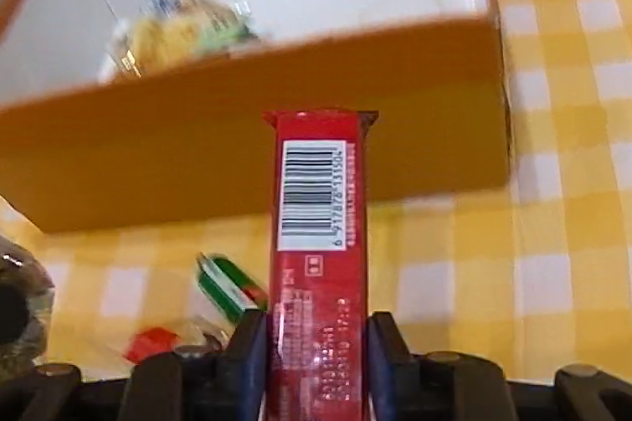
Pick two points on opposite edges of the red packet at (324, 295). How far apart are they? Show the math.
Physical size ≈ 2.1 cm
Edges: (269, 295), (364, 295)
Apparent size = 364 - 269 = 95 px
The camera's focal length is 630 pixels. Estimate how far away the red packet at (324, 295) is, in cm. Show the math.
Distance from the camera = focal length × physical size / apparent size = 630 × 2.1 / 95 = 13.9 cm
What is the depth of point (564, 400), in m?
0.083
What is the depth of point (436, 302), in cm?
28.8
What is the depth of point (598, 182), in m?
0.298
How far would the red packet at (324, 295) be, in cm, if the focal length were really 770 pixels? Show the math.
Distance from the camera = focal length × physical size / apparent size = 770 × 2.1 / 95 = 17.0 cm
